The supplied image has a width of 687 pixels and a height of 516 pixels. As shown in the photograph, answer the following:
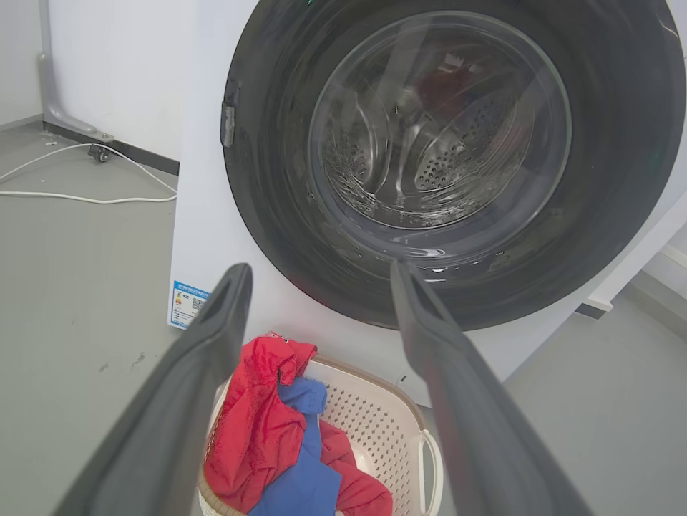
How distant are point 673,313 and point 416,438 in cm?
150.1

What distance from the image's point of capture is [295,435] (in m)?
0.506

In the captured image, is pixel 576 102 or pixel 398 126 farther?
pixel 398 126

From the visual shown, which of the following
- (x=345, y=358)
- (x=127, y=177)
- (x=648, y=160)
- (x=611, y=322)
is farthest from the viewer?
(x=611, y=322)

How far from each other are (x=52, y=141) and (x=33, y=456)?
1.012 meters

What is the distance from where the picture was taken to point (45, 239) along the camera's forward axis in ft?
2.500

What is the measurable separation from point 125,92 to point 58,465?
98.1 cm

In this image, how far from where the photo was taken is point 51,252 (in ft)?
2.416

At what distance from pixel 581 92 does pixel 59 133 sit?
1.397 meters

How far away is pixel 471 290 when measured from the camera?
48.6 cm

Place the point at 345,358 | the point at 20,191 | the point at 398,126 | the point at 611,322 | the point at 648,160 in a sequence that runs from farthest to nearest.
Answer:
the point at 611,322, the point at 20,191, the point at 345,358, the point at 398,126, the point at 648,160

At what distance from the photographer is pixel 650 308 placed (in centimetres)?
143.7

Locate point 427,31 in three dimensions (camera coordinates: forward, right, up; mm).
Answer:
(369, 91, 245)

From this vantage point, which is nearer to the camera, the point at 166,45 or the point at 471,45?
the point at 471,45

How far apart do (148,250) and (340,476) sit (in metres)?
0.665

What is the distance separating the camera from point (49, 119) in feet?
3.372

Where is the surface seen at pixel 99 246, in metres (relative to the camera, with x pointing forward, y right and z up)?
(0.797, -0.570, 0.028)

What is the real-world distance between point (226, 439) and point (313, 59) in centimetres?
45.7

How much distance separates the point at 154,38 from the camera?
0.909m

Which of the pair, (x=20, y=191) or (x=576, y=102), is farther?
(x=20, y=191)

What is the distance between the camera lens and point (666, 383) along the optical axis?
1.086m

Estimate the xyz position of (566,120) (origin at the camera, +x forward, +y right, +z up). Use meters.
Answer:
(0.376, 0.244, 0.150)

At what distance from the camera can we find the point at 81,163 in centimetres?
102.4
